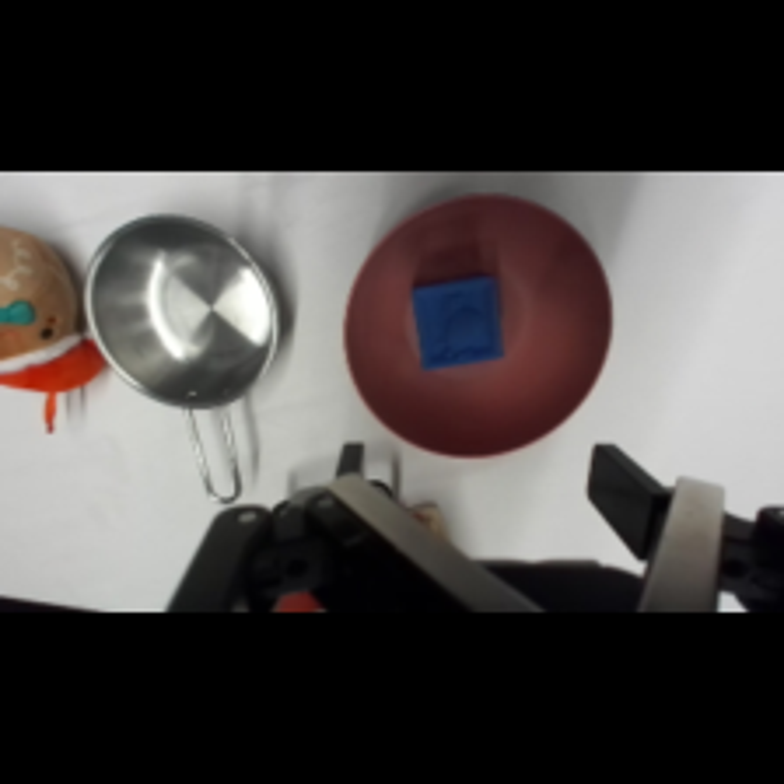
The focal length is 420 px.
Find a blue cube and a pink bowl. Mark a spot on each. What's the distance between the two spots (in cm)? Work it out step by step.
Blue cube: at (456, 323), depth ≈ 29.7 cm
Pink bowl: at (551, 376), depth ≈ 31.4 cm
Difference in the image plane ≈ 8.1 cm
Depth difference = 31.4 - 29.7 = 1.7 cm
Distance = √(difference in the image plane² + depth difference²) = √(8.1² + 1.7²) = 8.3 cm
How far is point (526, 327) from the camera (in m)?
0.324
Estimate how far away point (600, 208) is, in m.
0.304
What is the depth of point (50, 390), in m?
0.314
